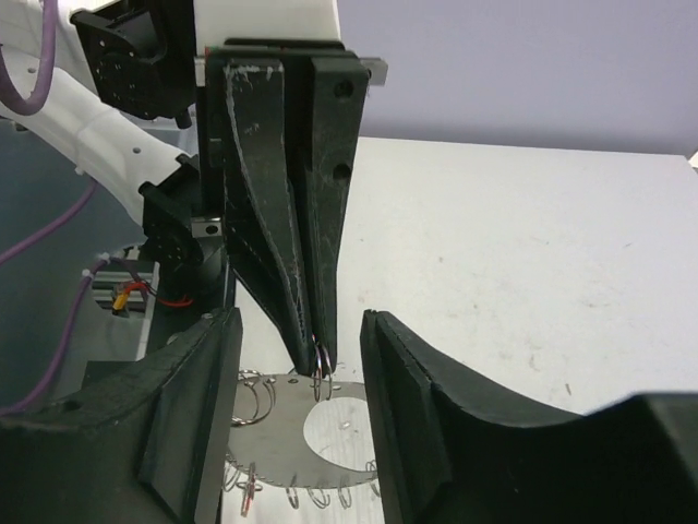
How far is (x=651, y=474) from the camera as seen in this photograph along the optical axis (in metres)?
0.035

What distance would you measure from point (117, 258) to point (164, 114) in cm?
26.7

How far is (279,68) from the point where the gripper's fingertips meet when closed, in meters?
0.090

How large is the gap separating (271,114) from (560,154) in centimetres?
69.4

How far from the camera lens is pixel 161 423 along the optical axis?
7.4 cm

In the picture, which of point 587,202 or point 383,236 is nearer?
point 383,236

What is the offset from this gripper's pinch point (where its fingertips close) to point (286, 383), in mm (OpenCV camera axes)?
(-44, 97, 297)

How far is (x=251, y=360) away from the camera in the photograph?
1.518 feet

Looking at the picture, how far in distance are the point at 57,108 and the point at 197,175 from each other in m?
0.135

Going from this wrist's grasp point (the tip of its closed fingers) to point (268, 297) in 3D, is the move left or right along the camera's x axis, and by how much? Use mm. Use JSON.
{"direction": "left", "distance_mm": 21}

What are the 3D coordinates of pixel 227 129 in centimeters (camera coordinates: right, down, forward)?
(-4.7, -5.1, 18.1)

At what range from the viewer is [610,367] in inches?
21.03

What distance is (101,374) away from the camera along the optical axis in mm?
423

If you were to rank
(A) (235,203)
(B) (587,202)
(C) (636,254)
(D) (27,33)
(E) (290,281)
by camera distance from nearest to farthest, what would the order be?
(E) (290,281) → (A) (235,203) → (D) (27,33) → (C) (636,254) → (B) (587,202)

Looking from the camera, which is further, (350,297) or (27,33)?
(350,297)

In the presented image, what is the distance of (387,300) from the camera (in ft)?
1.759

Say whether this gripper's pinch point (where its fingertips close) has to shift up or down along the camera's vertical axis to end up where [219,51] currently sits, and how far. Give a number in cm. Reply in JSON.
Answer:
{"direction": "up", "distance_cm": 9.5}

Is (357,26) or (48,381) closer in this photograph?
(48,381)

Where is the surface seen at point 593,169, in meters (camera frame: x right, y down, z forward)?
(0.372, -0.141, 0.751)

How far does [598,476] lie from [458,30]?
0.663 metres

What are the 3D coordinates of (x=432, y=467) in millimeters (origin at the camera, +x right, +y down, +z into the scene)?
(13, 33, 77)

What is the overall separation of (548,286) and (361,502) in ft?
1.123

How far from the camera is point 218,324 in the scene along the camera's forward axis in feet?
0.412

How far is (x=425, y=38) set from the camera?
0.619 m

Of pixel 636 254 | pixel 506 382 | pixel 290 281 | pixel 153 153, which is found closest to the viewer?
pixel 290 281

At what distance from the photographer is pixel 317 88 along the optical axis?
0.575ft

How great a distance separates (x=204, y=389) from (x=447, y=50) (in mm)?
634
